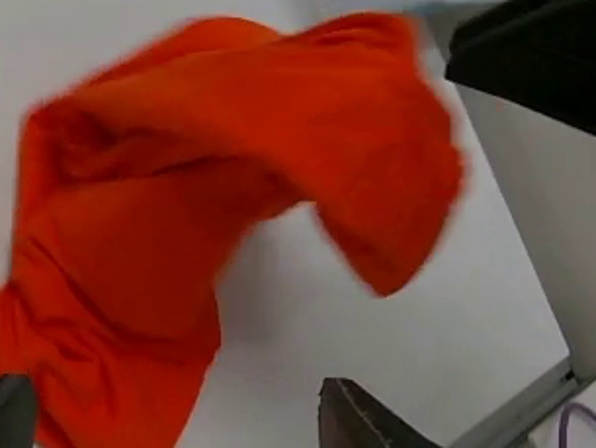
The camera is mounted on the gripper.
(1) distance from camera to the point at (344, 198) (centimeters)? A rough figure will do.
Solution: 37 cm or so.
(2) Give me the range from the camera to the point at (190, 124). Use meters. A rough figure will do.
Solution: That's 0.38 m.
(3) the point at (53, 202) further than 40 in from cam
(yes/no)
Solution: no
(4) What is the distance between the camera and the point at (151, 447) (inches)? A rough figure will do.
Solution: It's roughly 17 in from the lens.
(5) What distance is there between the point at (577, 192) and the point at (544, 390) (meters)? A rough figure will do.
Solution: I get 0.21 m.
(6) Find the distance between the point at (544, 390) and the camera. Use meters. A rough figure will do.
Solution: About 0.77 m from the camera.
